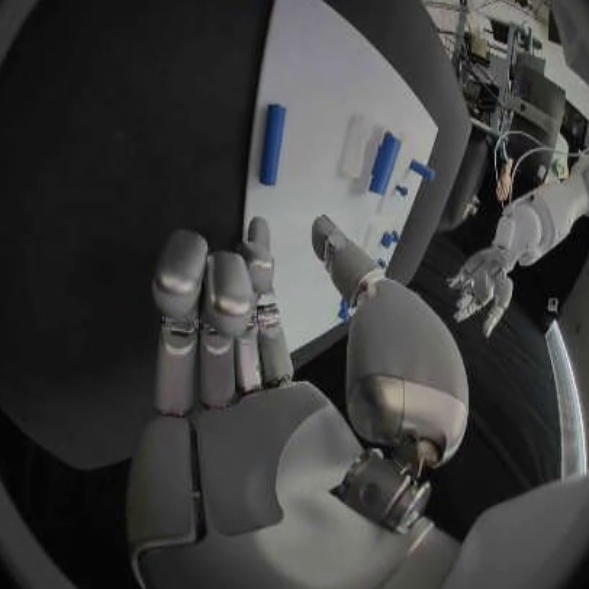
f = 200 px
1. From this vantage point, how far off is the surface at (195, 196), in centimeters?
About 13cm.
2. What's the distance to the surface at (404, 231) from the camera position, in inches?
About 16in.
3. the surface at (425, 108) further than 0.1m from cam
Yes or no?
Yes.
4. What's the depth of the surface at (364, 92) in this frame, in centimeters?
About 15cm.
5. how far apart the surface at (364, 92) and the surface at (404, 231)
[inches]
About 13in.
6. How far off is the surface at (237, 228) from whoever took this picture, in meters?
About 0.16m.
